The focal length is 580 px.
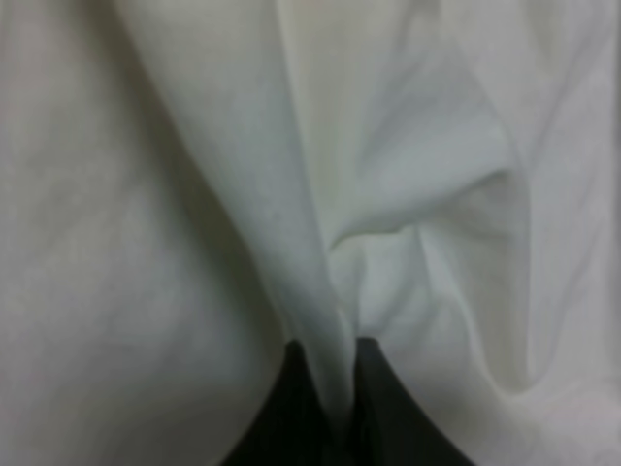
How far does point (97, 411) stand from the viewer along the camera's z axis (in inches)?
3.56
